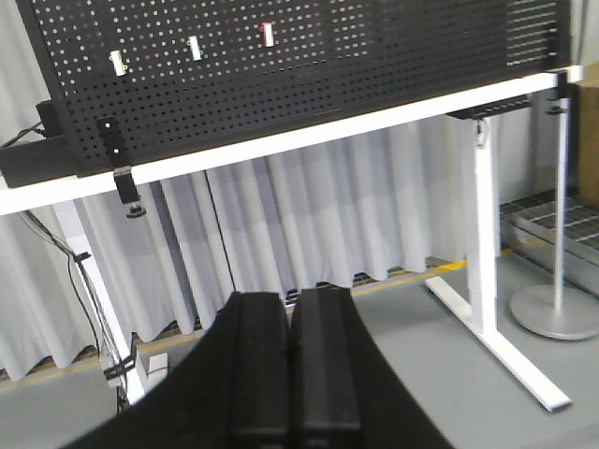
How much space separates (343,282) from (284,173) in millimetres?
496

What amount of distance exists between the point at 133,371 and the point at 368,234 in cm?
94.5

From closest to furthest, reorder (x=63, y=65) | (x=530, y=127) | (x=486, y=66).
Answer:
(x=63, y=65), (x=486, y=66), (x=530, y=127)

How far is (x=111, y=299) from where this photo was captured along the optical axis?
3.802 feet

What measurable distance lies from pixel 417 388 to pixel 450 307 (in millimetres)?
382

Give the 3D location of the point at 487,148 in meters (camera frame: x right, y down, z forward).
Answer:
(0.520, -0.151, 1.222)

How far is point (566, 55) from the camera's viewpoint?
94.3 centimetres

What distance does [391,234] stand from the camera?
1806 millimetres

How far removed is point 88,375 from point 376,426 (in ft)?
5.942

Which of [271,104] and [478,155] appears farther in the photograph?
[478,155]

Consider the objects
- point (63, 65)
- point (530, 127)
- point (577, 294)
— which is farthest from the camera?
point (530, 127)

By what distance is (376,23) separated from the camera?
2.783 ft

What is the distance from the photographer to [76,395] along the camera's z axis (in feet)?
5.086

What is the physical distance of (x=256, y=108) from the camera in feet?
2.772

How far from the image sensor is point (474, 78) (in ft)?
3.029

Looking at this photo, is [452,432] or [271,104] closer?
[271,104]

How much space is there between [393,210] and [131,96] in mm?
1209

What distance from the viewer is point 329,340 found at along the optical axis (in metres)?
0.092

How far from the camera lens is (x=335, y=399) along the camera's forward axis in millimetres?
76

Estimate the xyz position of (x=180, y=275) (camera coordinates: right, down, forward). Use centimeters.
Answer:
(-38.7, 24.9, 164.2)

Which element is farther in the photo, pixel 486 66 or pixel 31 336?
pixel 31 336

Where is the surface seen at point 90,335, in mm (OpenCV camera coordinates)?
(-720, 470, 1685)
